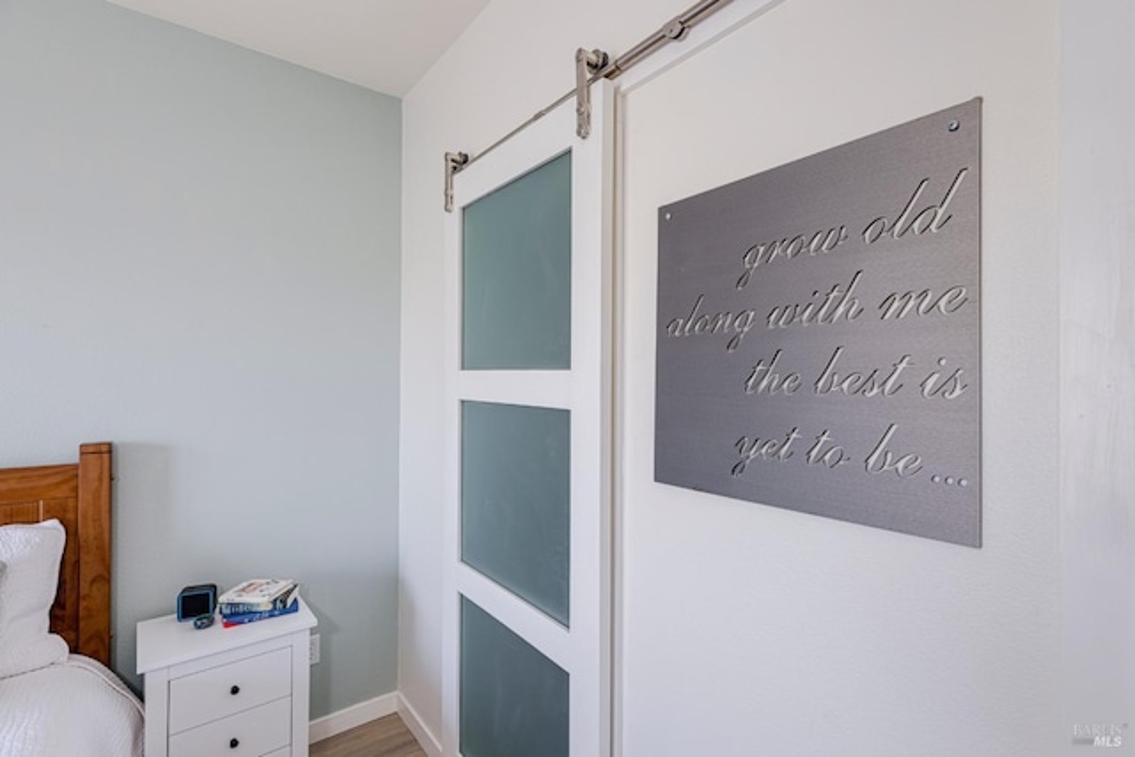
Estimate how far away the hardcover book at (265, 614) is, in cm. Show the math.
Edges: (221, 622), (300, 604)
Actual size ~ 26.7 cm
Size in the image = sqrt((300 - 221)**2 + (622 - 604)**2) = 81 px
Focal length ~ 530 px
Distance from the camera = focal length * actual size / size in the image = 530 * 26.7 / 81 = 174.7 cm
